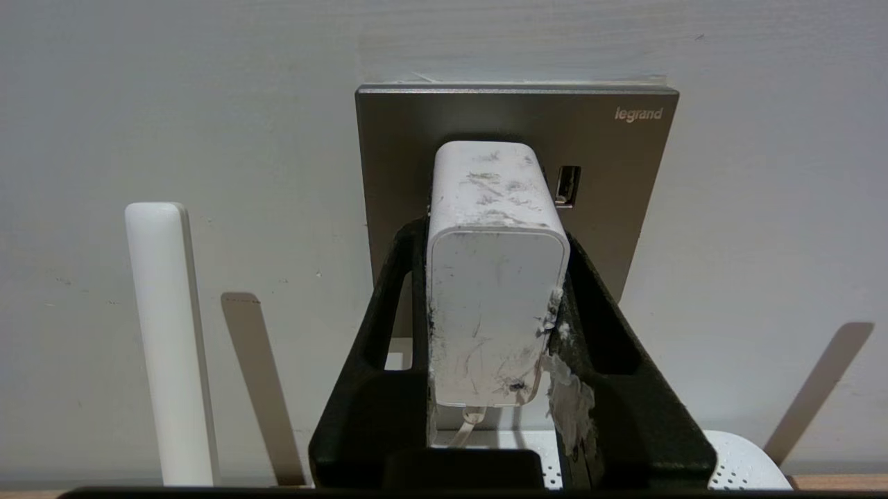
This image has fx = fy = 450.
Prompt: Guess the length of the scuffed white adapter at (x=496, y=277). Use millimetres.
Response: 73 mm.

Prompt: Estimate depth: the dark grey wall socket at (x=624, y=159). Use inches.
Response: 5.3 in.

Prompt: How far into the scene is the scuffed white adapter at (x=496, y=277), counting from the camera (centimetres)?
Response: 10.1 cm.

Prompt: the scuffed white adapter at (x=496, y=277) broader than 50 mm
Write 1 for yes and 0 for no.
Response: 0

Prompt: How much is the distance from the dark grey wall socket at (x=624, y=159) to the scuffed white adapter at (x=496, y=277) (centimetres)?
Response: 6.4 cm.

